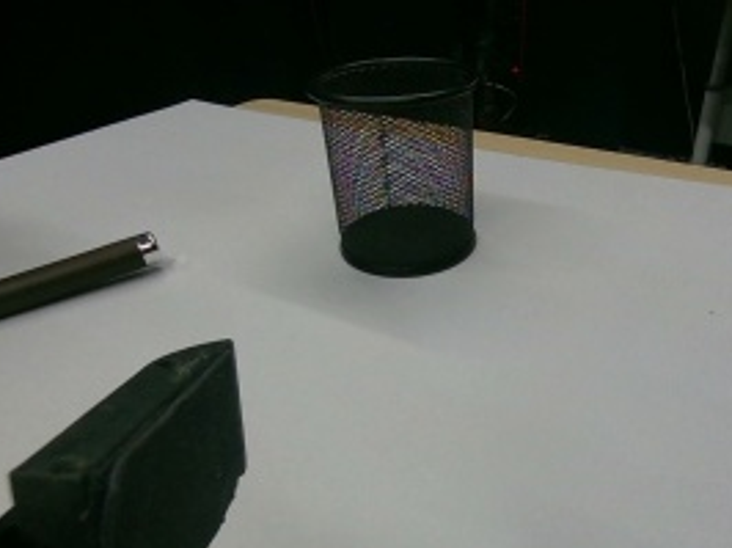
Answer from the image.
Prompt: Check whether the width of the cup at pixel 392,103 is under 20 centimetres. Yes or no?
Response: yes

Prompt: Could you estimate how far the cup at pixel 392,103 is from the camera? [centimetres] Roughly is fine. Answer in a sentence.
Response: In camera coordinates, the cup at pixel 392,103 has a depth of 28 centimetres.

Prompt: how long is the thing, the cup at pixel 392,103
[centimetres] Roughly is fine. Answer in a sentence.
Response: Measured end to end, the cup at pixel 392,103 is approximately 12 centimetres.

